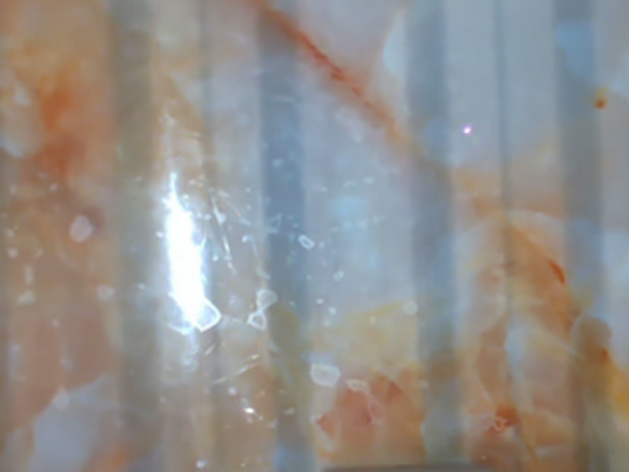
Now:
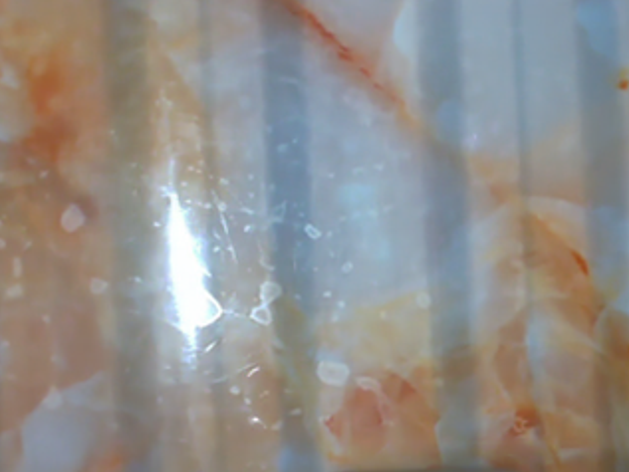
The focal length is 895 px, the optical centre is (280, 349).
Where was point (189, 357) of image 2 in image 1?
[190, 360]
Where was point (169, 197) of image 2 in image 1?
[171, 209]
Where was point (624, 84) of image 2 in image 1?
[600, 103]
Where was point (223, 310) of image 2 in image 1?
[221, 315]
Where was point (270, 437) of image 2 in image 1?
[266, 434]
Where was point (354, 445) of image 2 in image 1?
[344, 442]
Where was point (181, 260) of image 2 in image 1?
[182, 268]
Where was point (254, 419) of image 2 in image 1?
[251, 418]
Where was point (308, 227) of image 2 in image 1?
[302, 237]
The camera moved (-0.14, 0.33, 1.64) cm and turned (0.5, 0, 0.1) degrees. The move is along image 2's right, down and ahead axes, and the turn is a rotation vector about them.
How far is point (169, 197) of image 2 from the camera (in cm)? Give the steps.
In image 1: (171, 209)
Lens distortion: small
Without the rotation = (171, 209) rotated by (-0.5, 0, -0.1) degrees = (171, 217)
Parallax in y = 217 − 197 = 20 px
Pixels from centre = 217 − 349 = -132 px
Depth = (focal length × move down − pixels from centre × move ahead) / parallax = (895 × 0.33 − (-132) × 1.64) / 20 = (295.35 − (-216.48)) / 20 = 511.83 / 20 = 25.6 cm
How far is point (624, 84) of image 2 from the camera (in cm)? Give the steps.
In image 1: (600, 103)
Lens distortion: small
Without the rotation = (600, 103) rotated by (-0.5, 0, -0.1) degrees = (599, 111)
Parallax in y = 111 − 84 = 27 px
Pixels from centre = 111 − 349 = -238 px
Depth = (focal length × move down − pixels from centre × move ahead) / parallax = (895 × 0.33 − (-238) × 1.64) / 27 = (295.35 − (-390.32)) / 27 = 685.67 / 27 = 25.4 cm
